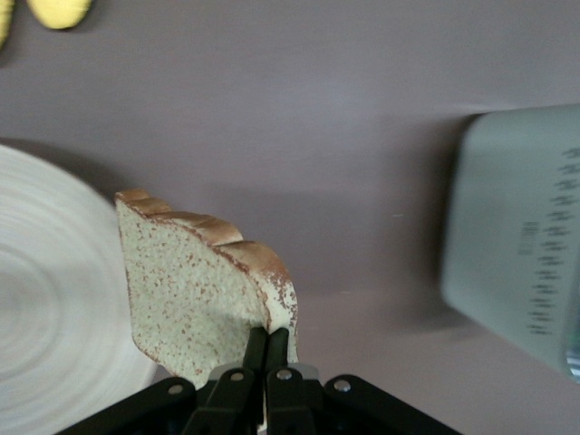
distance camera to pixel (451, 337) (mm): 477
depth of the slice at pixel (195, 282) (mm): 173
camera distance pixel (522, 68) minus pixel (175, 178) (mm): 92
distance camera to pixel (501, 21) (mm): 397
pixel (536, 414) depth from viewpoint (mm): 574
